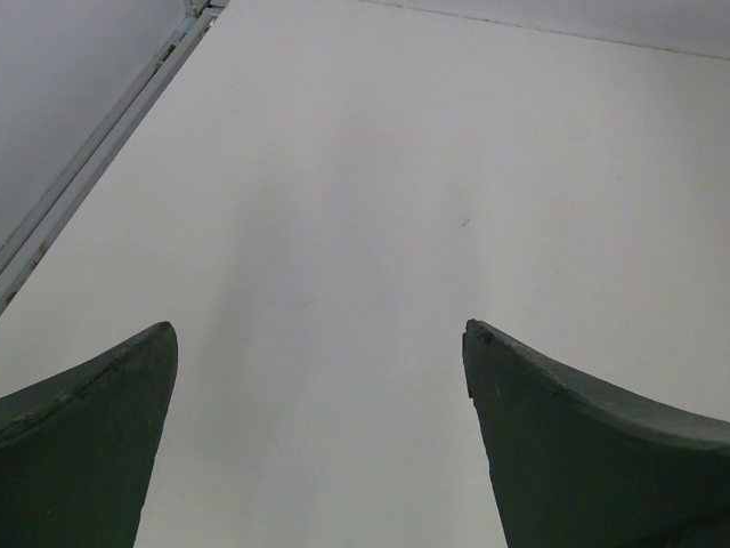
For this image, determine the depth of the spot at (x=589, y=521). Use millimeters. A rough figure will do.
86
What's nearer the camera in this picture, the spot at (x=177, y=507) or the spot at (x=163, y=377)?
spot at (x=163, y=377)
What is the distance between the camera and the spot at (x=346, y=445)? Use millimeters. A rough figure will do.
239
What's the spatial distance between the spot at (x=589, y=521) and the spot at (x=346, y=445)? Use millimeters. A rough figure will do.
166
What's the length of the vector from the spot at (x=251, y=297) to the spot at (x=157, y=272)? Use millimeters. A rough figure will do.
61
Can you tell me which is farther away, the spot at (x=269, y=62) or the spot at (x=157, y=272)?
spot at (x=269, y=62)
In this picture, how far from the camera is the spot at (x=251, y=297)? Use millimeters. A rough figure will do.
283
